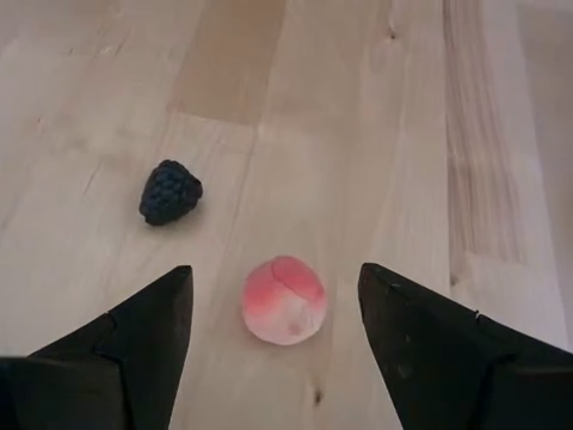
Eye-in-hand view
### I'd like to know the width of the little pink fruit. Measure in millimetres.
about 31 millimeters

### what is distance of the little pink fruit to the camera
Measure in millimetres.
about 136 millimeters

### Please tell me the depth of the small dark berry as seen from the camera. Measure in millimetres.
about 150 millimeters

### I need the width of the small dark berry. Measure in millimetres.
about 26 millimeters

